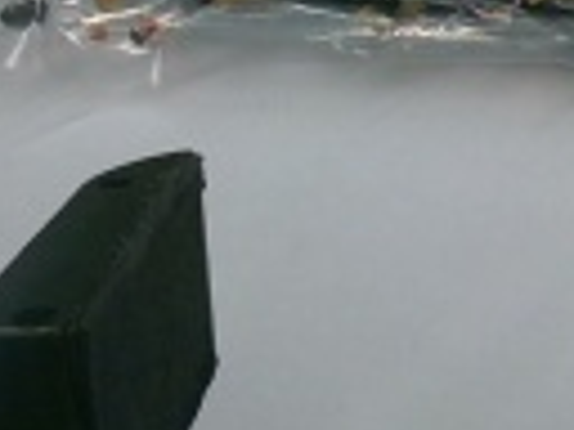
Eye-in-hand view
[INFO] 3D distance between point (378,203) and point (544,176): 4.0 centimeters
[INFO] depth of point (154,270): 9.3 centimeters
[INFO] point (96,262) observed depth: 8.6 centimeters
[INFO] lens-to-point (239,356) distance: 18.7 centimeters
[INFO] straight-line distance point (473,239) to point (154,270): 12.5 centimeters
